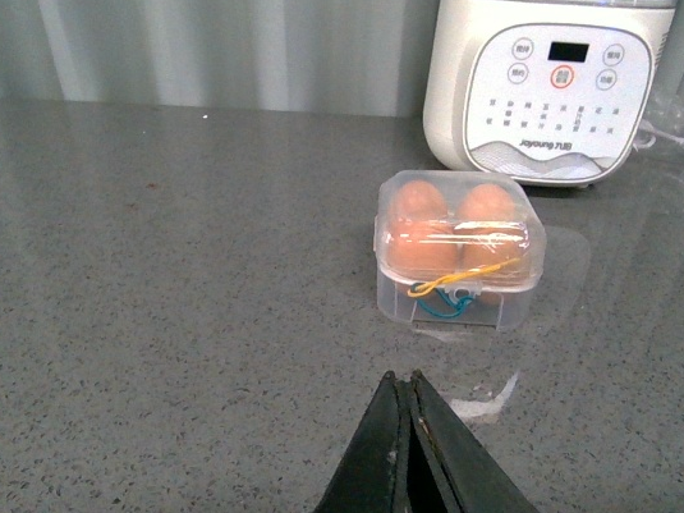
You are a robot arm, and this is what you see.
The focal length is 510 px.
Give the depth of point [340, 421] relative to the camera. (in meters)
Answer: 0.245 m
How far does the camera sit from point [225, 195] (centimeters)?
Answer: 47.9 cm
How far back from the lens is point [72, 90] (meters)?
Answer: 0.746 m
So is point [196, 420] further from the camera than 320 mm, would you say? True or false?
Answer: false
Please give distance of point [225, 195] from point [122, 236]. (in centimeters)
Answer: 10.7 cm
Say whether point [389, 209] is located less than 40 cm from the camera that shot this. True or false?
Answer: true
